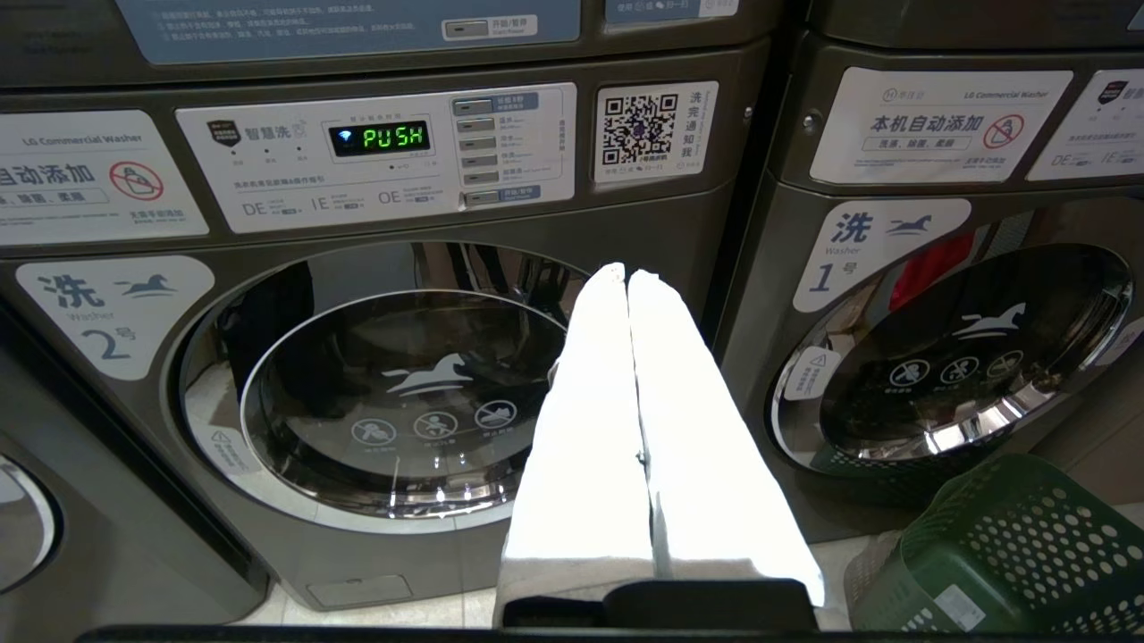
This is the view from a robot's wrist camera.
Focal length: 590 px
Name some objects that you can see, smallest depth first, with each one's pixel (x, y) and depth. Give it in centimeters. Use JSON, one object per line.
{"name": "gray washing machine", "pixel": [336, 296], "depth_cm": 56.5}
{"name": "gray washing machine", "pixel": [940, 258], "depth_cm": 64.5}
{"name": "gray washing machine", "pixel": [94, 533], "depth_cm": 79.9}
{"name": "green plastic basket", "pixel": [1011, 543], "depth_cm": 111.4}

